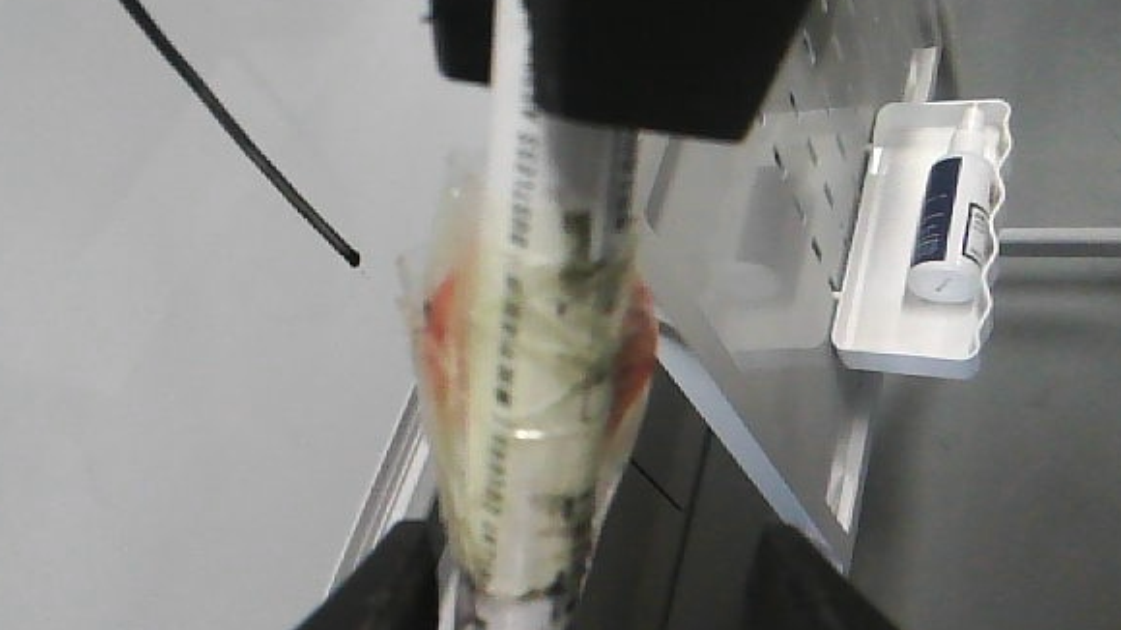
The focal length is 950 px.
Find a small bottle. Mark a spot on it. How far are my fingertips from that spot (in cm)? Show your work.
Where the fingertips would meet: pixel (589, 590), depth ≈ 11.6 cm
Small bottle: pixel (946, 223), depth ≈ 57.4 cm
Forward = object depth − fingertip depth = 57.4 − 11.6 = 45.8 cm
Right of the fingertips ≈ 21.2 cm
Down from the fingertips ≈ -9.0 cm
Distance = √(forward² + right² + down²) = √(45.8² + 21.2² + (-9.0)²) = 51.3 cm
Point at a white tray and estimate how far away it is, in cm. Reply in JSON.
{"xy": [882, 327], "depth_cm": 57.9}
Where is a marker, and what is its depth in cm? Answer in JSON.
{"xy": [532, 474], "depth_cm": 10.2}
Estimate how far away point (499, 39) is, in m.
0.089
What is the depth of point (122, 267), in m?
0.265
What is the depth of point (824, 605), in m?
0.092
